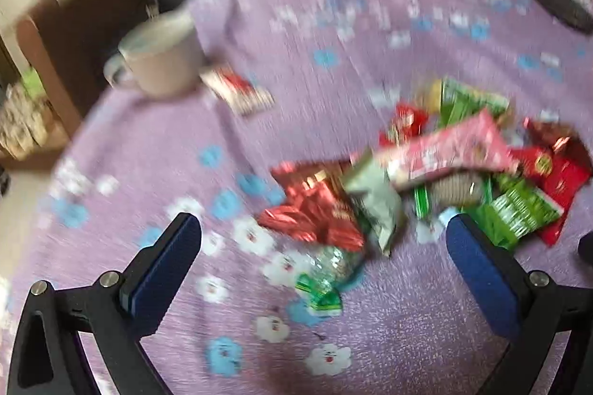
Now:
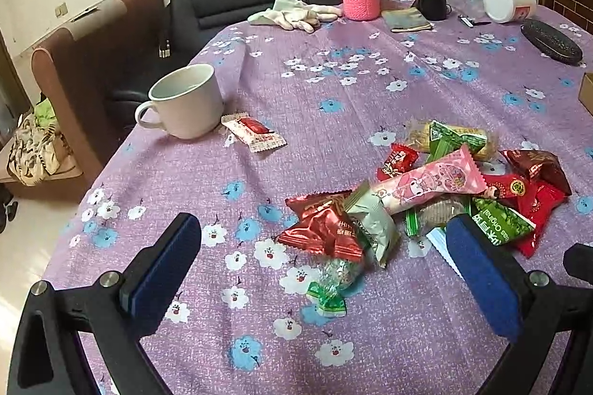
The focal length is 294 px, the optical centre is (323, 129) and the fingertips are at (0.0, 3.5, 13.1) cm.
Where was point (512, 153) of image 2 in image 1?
[533, 123]
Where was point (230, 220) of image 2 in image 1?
[206, 194]
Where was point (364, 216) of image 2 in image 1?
[367, 195]
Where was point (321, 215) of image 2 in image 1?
[314, 193]
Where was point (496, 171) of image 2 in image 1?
[516, 144]
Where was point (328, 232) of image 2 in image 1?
[322, 214]
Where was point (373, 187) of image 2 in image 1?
[376, 156]
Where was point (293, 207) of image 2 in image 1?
[279, 180]
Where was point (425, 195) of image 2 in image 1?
[439, 169]
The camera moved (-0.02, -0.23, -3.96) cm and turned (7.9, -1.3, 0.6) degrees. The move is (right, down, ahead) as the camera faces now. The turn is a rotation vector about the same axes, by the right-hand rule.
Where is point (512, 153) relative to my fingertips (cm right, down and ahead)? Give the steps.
Same point in image 1: (533, 123)
Lens distortion: too large to triangulate
Depth ≈ 20.9 cm
Right of the camera ≈ 15.8 cm
Down from the camera ≈ 2.0 cm
Offset = (right, down, depth) - fingertips = (15.8, 2.0, 20.9) - (0.0, 3.5, 13.1) = (15.8, -1.5, 7.8) cm
Is that point where the fingertips would close? no
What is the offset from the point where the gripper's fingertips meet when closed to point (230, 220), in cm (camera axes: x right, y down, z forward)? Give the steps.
Same point in image 1: (206, 194)
Lens distortion: small
With the camera's turn undone = (206, 194) rotated by (-7.9, 1.3, -0.6) degrees = (210, 239)
Shift in x = 210 - 230 = -20 px
Pixels from centre = 210 - 323 = -113 px
Depth = (focal length * move right - pixels from centre * move ahead) / shift = (294 * (-0.02) - (-113) * (-3.96)) / (-20) = (-5.88 - 447.48) / (-20) = -453.36 / (-20) = 22.7 cm
Right of the camera ≈ -7.7 cm
Down from the camera ≈ 7.6 cm
Offset = (right, down, depth) - fingertips = (-7.7, 7.6, 22.7) - (0.0, 3.5, 13.1) = (-7.7, 4.1, 9.6) cm
Is that point where the fingertips would close? no
